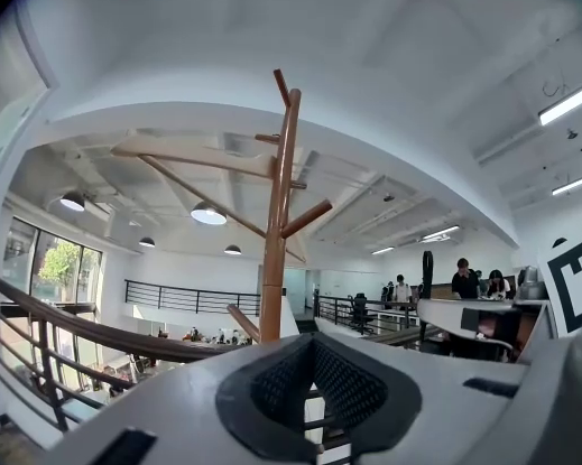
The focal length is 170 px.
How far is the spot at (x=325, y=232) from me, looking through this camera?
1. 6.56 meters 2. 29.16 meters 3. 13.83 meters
1
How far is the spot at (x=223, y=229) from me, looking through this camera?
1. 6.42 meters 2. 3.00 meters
1
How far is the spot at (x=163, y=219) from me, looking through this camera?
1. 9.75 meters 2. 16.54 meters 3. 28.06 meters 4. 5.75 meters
4
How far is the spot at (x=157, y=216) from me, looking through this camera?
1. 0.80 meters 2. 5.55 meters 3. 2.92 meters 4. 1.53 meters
2
